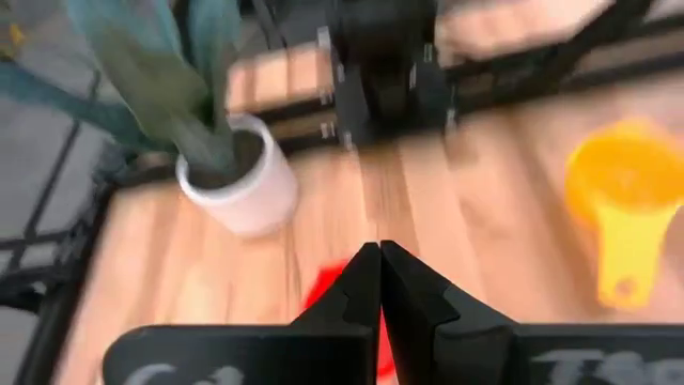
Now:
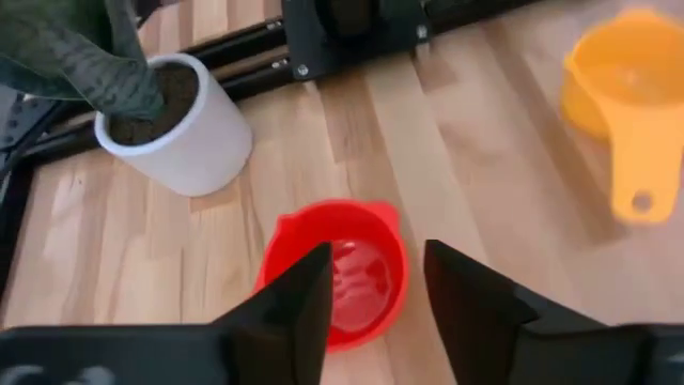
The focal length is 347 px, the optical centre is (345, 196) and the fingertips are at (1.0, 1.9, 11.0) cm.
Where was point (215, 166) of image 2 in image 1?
[267, 214]
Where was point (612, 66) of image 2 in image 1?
[609, 168]
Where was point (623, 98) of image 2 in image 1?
[615, 199]
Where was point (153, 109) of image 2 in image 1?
[226, 164]
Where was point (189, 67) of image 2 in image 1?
[257, 132]
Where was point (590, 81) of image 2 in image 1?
[588, 180]
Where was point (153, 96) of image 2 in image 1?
[227, 155]
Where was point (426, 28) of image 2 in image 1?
[455, 110]
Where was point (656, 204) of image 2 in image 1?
[633, 292]
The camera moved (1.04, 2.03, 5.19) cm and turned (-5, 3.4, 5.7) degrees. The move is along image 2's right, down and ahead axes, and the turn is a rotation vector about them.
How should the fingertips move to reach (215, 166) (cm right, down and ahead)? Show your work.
Match in image 1: (267, 214)
Lens distortion: small
Without the rotation = (267, 214) rotated by (5, -3.4, -5.7) degrees = (246, 193)
Shift in x = 246 − 215 = 31 px
Pixels from centre = 246 − 345 = -99 px
Depth = (focal length × move right − pixels from centre × move ahead) / shift = (347 × 1.04 − (-99) × 5.19) / 31 = (360.88 − (-513.81)) / 31 = 874.69 / 31 = 28.2 cm
Right of the camera = (x − centre x) × depth / focal length = (215 − 345) × 28.2 / 347 = -10.6 cm
Down from the camera = (y − centre y) × depth / focal length = (166 − 196) × 28.2 / 347 = -2.4 cm
Offset = (right, down, depth) − fingertips = (-10.6, -2.4, 28.2) − (1.0, 1.9, 11.0) = (-11.6, -4.3, 17.2) cm
Between the fingers? no
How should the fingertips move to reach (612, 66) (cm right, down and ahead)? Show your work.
Match in image 1: (609, 168)
Lens distortion: small
Without the rotation = (609, 168) rotated by (5, -3.4, -5.7) degrees = (576, 115)
Shift in y = 115 − 66 = 49 px
Pixels from centre = 115 − 196 = -81 px
Depth = (focal length × move down − pixels from centre × move ahead) / shift = (347 × 2.03 − (-81) × 5.19) / 49 = (704.41 − (-420.39)) / 49 = 1124.8 / 49 = 23.0 cm
Right of the camera ≈ 18.0 cm
Down from the camera ≈ -8.7 cm
Offset = (right, down, depth) − fingertips = (18.0, -8.7, 23.0) − (1.0, 1.9, 11.0) = (17.0, -10.6, 12.0) cm
Between the fingers? no
